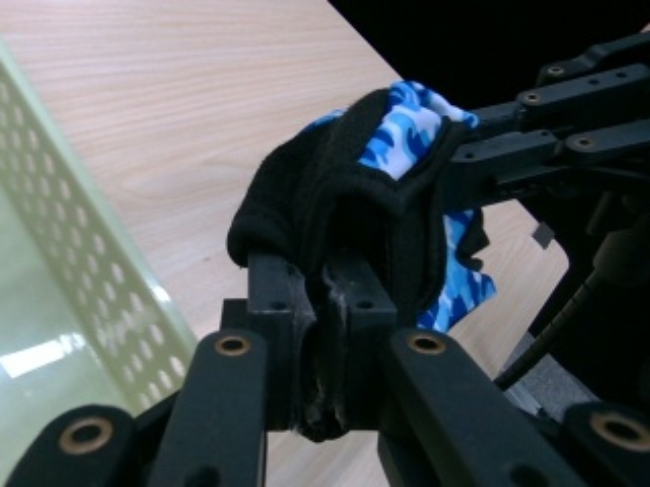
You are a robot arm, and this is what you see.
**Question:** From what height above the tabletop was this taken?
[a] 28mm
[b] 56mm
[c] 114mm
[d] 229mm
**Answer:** d

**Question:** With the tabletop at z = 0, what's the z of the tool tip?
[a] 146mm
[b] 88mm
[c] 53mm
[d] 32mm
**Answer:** a

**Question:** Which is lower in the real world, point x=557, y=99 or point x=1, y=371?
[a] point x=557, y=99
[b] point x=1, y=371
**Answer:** b

